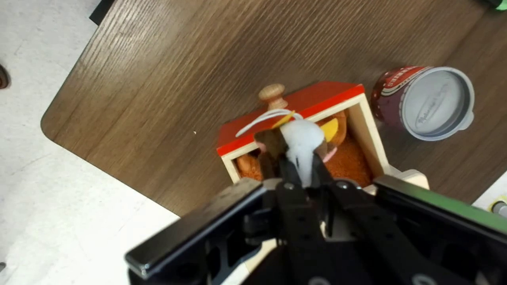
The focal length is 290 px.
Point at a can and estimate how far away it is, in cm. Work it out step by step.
Pixel: (439, 104)
Endpoints: (421, 140), (422, 66)
Apparent span = sqrt((422 - 421)**2 + (140 - 66)**2) = 74 px
Actual span ~ 6.6 cm
Depth = focal length * actual span / apparent span = 290 * 6.6 / 74 = 25.9 cm
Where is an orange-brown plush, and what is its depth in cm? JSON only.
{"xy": [349, 166], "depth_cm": 24.3}
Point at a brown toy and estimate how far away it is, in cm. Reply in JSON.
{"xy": [273, 144], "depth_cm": 17.2}
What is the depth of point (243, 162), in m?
0.22
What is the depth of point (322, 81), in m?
0.30
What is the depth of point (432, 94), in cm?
25.9
